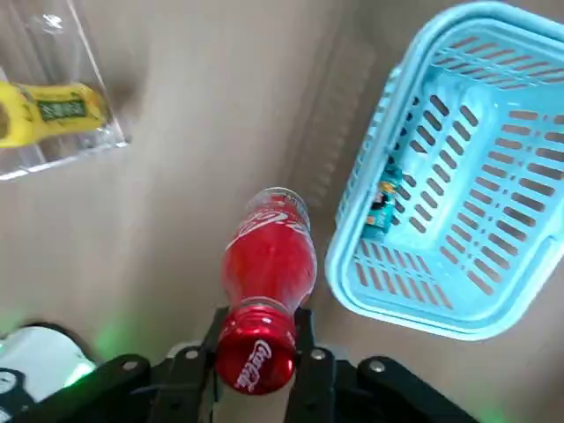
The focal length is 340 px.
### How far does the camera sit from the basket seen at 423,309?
Around 40.7 cm.

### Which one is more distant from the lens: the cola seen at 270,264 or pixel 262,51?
Pixel 262,51.

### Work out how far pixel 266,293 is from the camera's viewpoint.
Around 14.0 cm.

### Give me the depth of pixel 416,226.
Around 54.4 cm.

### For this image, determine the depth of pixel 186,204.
Around 52.9 cm.

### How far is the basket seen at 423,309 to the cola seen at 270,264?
Around 31.8 cm.

